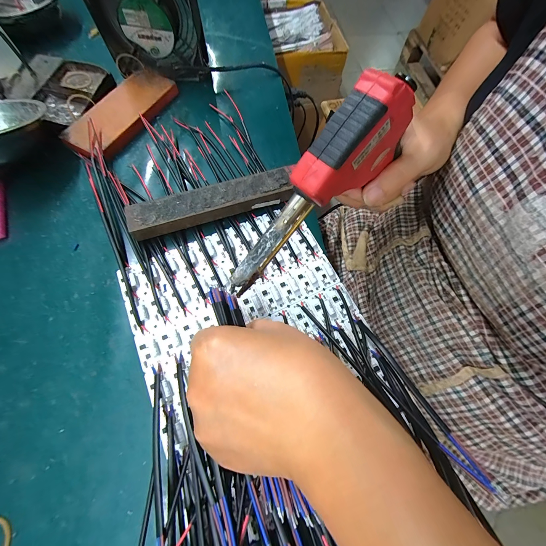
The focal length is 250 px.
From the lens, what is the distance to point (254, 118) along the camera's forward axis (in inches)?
13.17

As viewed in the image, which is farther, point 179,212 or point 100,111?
point 100,111

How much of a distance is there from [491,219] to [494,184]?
25 millimetres

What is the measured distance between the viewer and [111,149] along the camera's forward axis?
30.1 centimetres

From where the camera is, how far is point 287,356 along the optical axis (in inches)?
5.08

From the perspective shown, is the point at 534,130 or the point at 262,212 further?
the point at 262,212

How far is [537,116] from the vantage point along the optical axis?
15.9 centimetres

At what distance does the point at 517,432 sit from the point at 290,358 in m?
0.237

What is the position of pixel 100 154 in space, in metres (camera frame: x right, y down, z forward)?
(-0.198, -0.135, 0.286)

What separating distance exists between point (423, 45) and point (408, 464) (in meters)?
2.037

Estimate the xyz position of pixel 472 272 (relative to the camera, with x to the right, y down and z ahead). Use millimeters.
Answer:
(163, 0, 204)

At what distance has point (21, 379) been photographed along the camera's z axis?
210 millimetres

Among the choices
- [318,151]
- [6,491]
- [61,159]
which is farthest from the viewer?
[61,159]

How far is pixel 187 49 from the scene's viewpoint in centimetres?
35.2

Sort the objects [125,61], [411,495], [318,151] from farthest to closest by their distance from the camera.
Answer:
[125,61]
[318,151]
[411,495]

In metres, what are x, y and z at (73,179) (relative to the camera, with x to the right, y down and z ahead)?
(-0.233, -0.110, 0.293)

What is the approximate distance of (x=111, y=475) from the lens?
0.187m

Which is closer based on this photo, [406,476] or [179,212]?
[406,476]

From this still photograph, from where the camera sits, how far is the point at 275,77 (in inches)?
14.45

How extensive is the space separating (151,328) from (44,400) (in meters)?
0.097

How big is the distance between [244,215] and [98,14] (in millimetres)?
300

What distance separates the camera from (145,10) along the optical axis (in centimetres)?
28.8

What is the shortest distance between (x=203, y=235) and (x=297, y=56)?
96.5cm
